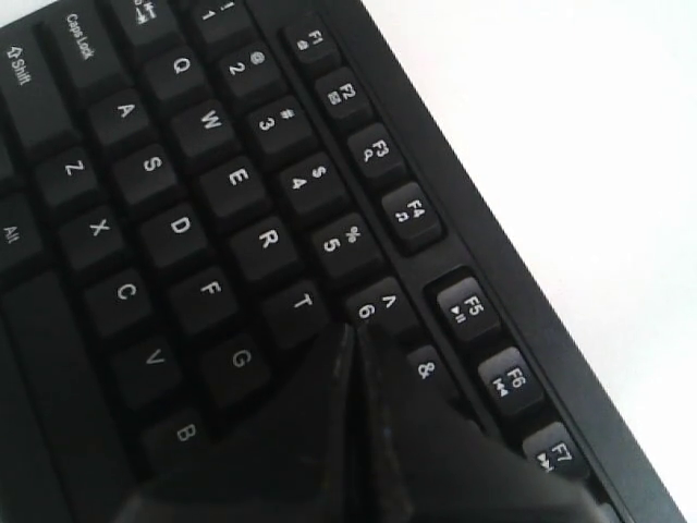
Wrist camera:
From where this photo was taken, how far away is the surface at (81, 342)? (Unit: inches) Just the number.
5.3
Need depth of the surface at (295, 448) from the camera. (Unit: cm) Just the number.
6.7
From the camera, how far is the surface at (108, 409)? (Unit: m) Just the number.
0.130
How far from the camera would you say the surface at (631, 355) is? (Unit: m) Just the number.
0.149
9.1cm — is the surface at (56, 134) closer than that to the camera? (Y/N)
N.
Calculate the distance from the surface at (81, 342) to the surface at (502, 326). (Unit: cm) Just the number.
10.4
